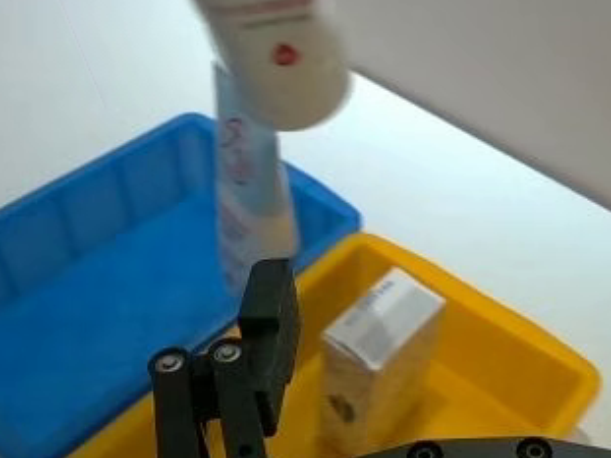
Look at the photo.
Distance of the surface at (423, 339) from the lens, in centimeters? Leave out the unit. Answer: 40.8
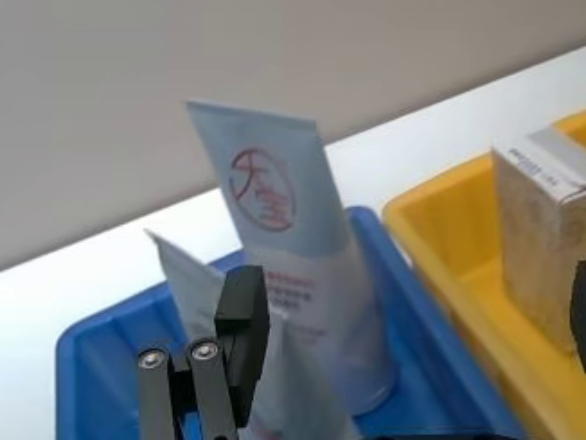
Distance of the surface at (568, 370) from the lens, in centimeters? Leave out the unit. Answer: 34.1
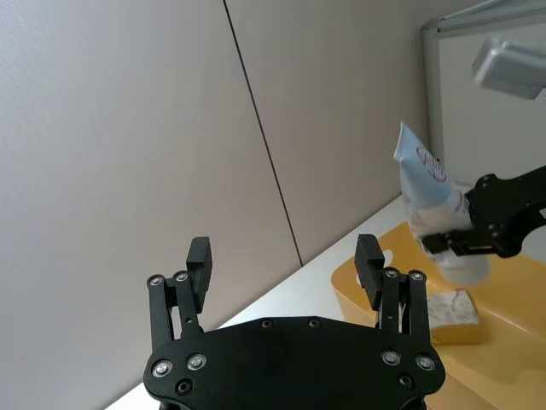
Distance of the surface at (347, 96) from the lens, in centimeters? Leave out the unit. Answer: 64.0
